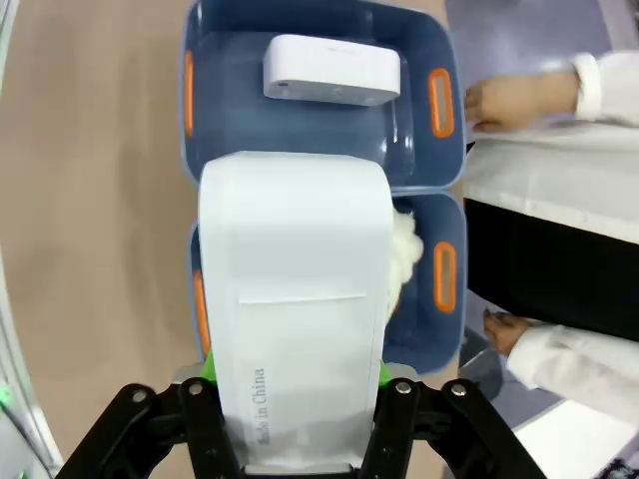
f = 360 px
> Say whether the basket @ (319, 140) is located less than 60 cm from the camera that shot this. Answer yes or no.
yes
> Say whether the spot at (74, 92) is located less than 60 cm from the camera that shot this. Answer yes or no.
yes
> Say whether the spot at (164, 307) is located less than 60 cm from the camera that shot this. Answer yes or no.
yes
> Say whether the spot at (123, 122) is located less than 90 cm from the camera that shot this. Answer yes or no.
yes
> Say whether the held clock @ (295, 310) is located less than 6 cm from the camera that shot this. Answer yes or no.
no
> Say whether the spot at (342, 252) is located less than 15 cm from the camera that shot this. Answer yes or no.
yes
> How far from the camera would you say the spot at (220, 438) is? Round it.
8 cm
